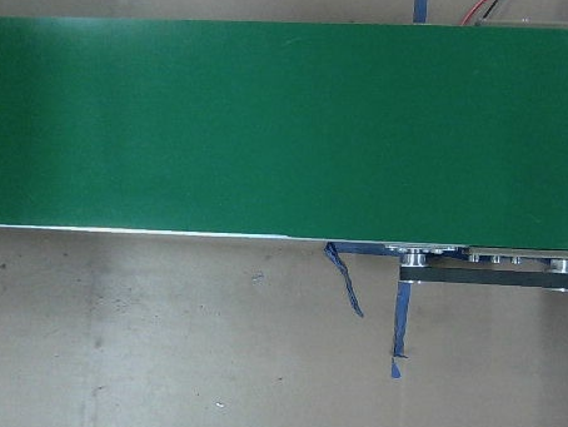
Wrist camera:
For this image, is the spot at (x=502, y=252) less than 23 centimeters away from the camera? no
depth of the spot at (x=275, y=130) It's about 40.6 centimeters away.
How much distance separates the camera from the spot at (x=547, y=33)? Close to 39.2 centimeters.
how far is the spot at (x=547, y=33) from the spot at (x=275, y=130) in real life Close to 19.5 centimeters.
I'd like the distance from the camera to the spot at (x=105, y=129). The camera is 41.6 centimeters from the spot at (x=105, y=129).
